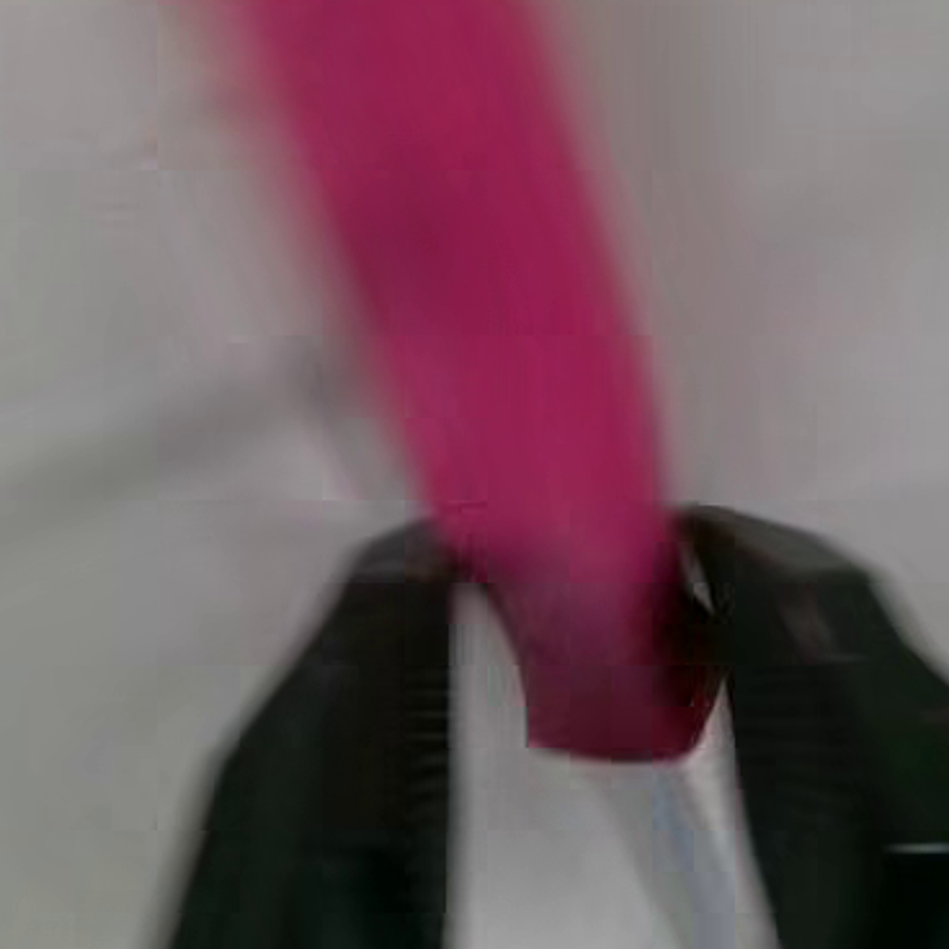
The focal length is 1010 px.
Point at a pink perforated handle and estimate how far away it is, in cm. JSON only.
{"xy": [411, 143], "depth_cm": 7.3}
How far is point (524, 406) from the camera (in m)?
0.081
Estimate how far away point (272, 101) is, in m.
0.071
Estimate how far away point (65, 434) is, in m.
0.090
